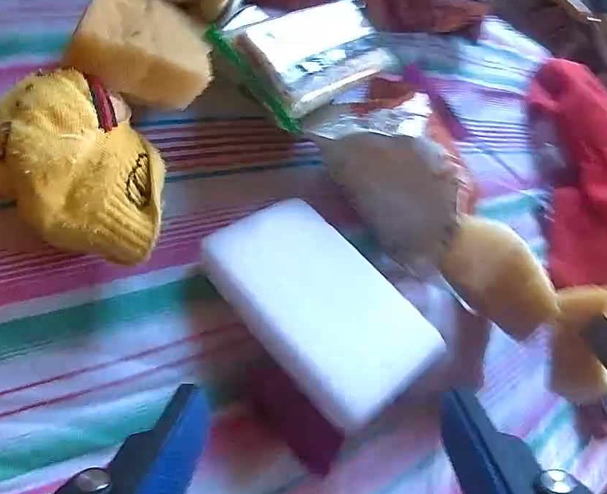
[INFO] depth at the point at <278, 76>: 183 millimeters
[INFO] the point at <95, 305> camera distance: 161 millimeters
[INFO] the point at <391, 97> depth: 223 millimeters
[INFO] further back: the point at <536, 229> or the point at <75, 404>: the point at <536, 229>
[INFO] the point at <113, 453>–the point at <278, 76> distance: 166 millimeters
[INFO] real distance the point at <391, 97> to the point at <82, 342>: 186 millimeters
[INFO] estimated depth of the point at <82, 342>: 153 millimeters
